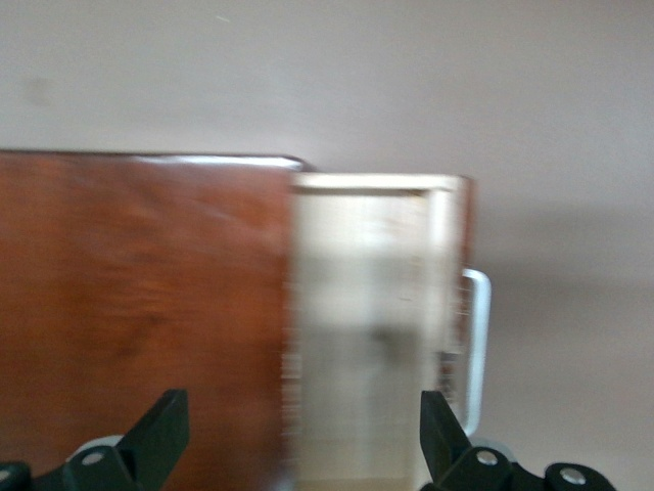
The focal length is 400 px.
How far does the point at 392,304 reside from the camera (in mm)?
380

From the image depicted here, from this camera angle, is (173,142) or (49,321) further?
(173,142)

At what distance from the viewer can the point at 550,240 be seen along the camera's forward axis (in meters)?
0.49

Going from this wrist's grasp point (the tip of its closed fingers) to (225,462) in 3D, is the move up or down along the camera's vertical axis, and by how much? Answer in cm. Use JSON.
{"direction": "down", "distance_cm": 10.4}

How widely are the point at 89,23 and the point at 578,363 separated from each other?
0.73m

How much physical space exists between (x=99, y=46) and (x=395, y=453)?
0.56m

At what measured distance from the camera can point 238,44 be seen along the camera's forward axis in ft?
1.47

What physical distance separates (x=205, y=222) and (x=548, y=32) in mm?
440

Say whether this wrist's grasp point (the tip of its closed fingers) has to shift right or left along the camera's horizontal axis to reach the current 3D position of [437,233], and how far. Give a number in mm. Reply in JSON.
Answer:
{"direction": "right", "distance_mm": 104}

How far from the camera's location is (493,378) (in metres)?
0.52

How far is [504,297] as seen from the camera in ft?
1.65

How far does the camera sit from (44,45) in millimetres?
445

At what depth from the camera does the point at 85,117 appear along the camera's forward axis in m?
0.46

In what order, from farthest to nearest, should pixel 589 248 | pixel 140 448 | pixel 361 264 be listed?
pixel 589 248, pixel 361 264, pixel 140 448

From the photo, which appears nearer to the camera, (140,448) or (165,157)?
(140,448)

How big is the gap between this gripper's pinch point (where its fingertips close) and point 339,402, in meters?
0.25

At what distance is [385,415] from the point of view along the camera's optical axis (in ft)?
1.32

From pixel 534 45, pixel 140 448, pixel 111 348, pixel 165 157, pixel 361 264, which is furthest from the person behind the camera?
pixel 534 45

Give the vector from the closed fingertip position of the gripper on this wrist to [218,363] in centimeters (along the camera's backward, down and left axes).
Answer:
(-12.8, 2.2, 7.2)

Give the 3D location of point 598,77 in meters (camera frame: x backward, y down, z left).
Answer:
(-0.455, -0.200, -0.311)

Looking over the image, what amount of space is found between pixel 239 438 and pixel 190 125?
13.55 inches

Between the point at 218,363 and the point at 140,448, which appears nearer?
the point at 140,448

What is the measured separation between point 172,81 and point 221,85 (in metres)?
0.06

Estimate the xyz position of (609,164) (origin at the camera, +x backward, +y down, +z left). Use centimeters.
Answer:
(-47.2, -10.3, -33.6)

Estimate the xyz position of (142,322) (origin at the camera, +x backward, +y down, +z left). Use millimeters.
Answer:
(-286, 53, 136)

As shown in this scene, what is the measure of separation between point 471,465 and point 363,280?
276 mm

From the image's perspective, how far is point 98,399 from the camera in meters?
0.30
